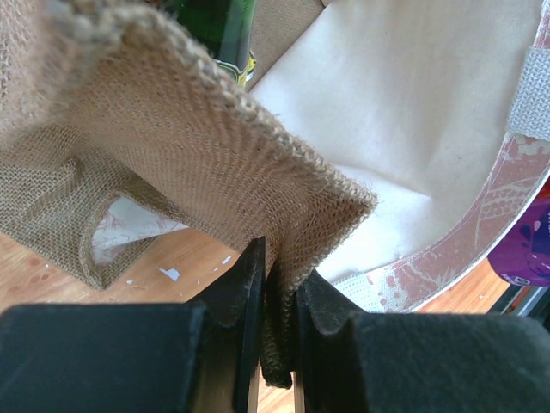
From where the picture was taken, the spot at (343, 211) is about 0.089m away.
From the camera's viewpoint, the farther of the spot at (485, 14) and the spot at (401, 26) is the spot at (401, 26).
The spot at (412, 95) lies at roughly 0.237m from the camera.
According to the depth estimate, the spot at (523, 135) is 0.170m from the camera.
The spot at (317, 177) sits 0.087m from the camera.
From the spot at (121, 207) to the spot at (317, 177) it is 0.180m.
